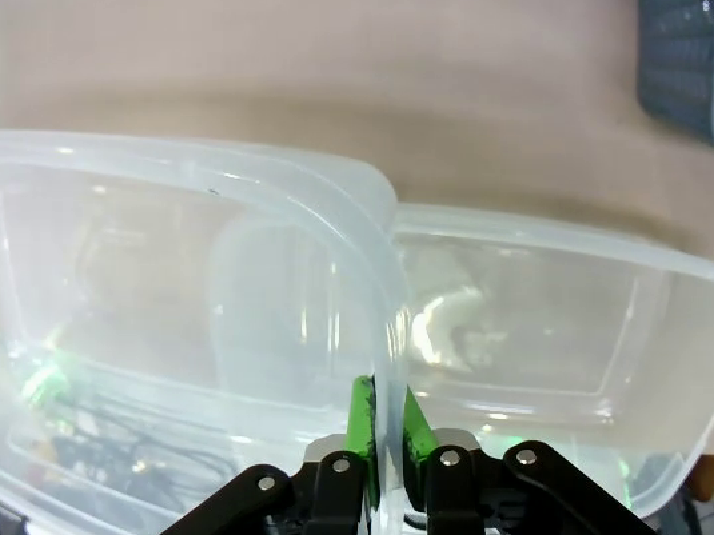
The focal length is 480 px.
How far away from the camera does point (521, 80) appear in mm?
283

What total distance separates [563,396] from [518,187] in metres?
0.182

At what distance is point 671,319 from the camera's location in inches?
12.79

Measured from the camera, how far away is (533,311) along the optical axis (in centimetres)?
34.3

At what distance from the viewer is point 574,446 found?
15.01 inches

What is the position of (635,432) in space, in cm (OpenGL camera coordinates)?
(25.2, -14.7, -37.0)

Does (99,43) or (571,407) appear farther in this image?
(571,407)

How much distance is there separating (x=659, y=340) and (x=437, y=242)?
0.201m

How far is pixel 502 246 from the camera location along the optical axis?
32.8 centimetres

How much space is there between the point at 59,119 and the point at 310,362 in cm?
29.7

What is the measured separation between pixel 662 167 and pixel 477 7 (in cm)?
16.6

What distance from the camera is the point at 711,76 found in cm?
16.3

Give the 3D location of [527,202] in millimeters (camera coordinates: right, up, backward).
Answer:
(115, 45, -313)

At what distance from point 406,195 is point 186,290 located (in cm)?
19.1

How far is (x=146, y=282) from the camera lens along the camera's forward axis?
15.02 inches

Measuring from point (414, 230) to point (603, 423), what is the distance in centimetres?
24.4

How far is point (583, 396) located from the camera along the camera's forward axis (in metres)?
0.364

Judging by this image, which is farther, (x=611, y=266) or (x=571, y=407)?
(x=571, y=407)

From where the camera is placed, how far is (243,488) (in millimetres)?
101

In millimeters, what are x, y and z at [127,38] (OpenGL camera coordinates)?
(-173, 175, -310)

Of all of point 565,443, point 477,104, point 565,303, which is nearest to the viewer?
point 477,104

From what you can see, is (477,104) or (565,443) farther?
(565,443)

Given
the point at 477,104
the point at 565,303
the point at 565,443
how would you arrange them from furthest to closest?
the point at 565,443, the point at 565,303, the point at 477,104
